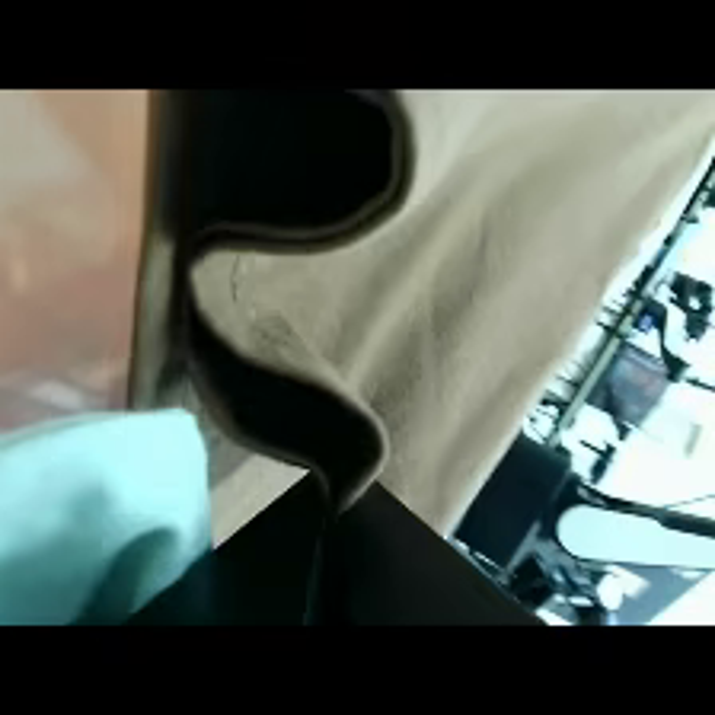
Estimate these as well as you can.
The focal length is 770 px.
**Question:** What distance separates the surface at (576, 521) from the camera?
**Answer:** 77.0 centimeters

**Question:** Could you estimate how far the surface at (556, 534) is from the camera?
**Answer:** 77.2 centimeters

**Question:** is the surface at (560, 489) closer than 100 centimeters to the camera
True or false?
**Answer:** true

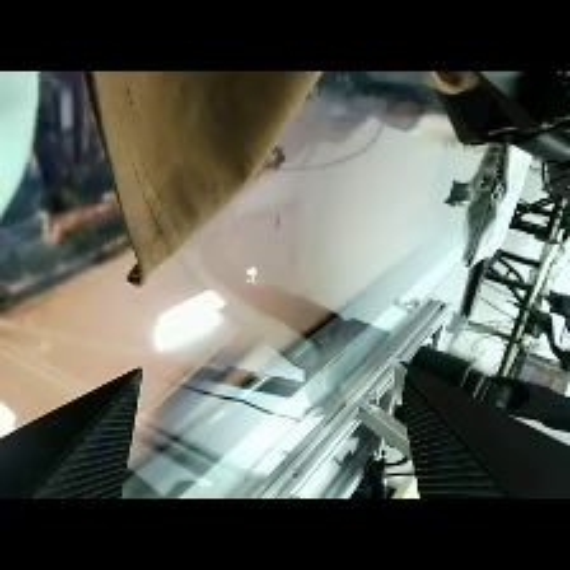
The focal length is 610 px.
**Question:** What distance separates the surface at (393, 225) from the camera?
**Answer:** 64.0 centimeters

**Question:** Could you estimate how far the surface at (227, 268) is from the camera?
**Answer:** 38.0 centimeters

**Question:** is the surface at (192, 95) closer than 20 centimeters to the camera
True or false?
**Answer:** false

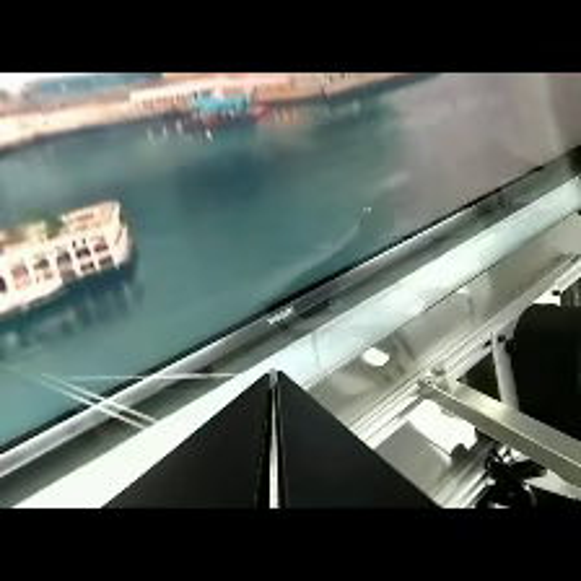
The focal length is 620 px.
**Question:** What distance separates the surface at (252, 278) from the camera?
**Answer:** 46.1 centimeters

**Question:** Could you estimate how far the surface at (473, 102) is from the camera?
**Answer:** 62.3 centimeters

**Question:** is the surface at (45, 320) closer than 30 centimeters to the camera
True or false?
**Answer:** false

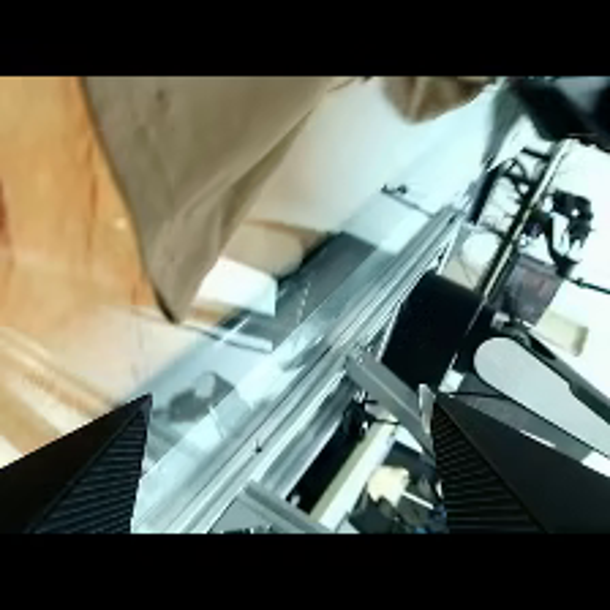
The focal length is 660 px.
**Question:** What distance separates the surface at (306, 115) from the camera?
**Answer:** 32.4 centimeters

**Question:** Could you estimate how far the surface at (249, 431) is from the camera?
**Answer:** 46.0 centimeters

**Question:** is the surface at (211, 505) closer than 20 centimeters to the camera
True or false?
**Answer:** false

